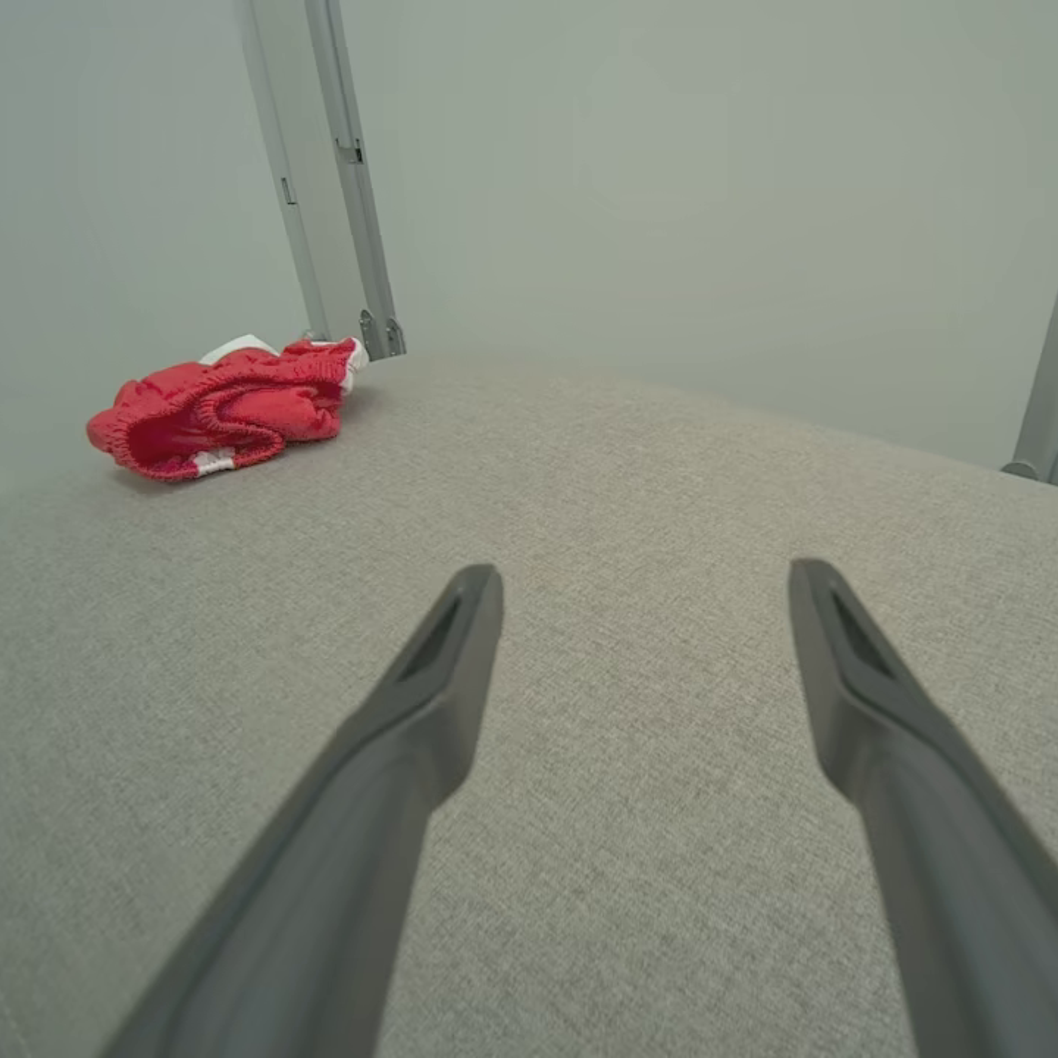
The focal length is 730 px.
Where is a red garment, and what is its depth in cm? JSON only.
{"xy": [210, 416], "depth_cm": 44.2}
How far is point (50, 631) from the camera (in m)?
0.339
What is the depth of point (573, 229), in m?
0.924
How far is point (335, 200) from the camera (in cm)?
108.7
